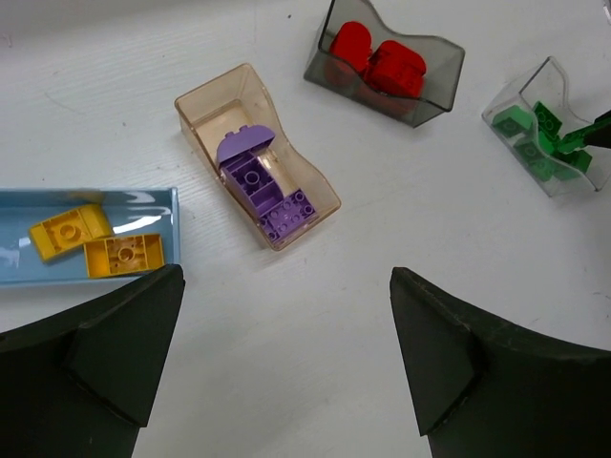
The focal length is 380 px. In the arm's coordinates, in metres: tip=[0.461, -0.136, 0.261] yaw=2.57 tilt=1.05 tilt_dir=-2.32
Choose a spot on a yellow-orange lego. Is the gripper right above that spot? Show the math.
Yellow-orange lego: pixel (55, 236)
Where the gripper would land: (224, 280)
Error right in the image ≈ -0.152 m
Error up in the image ≈ 0.038 m
Image right, in the arm's axes = (cos(yaw), sin(yaw)) = (cos(2.57), sin(2.57)) = (-0.841, 0.541)
Image up, in the arm's axes = (-sin(yaw), cos(yaw)) = (-0.541, -0.841)
Move = error right × image right + error up × image up = -0.152 × (-0.841, 0.541) + 0.038 × (-0.541, -0.841) = (0.107, -0.114) m
Goal = tip + move = (0.461, -0.136) + (0.107, -0.114) = (0.568, -0.250) m
Length of the move = √(0.107² + (-0.114)²) = 0.156 m
Lined up (within 0.02 m)? 0.156 ≥ 0.02, so no
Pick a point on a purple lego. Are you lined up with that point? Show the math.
Purple lego: pixel (287, 217)
Where the gripper would land: (224, 280)
Error right in the image ≈ 0.060 m
Error up in the image ≈ 0.065 m
Image right, in the arm's axes = (cos(yaw), sin(yaw)) = (cos(2.57), sin(2.57)) = (-0.841, 0.541)
Image up, in the arm's axes = (-sin(yaw), cos(yaw)) = (-0.541, -0.841)
Move = error right × image right + error up × image up = 0.060 × (-0.841, 0.541) + 0.065 × (-0.541, -0.841) = (-0.086, -0.022) m
Goal = tip + move = (0.461, -0.136) + (-0.086, -0.022) = (0.375, -0.158) m
Length of the move = √((-0.086)² + (-0.022)²) = 0.089 m
Lined up (within 0.02 m)? 0.089 ≥ 0.02, so no
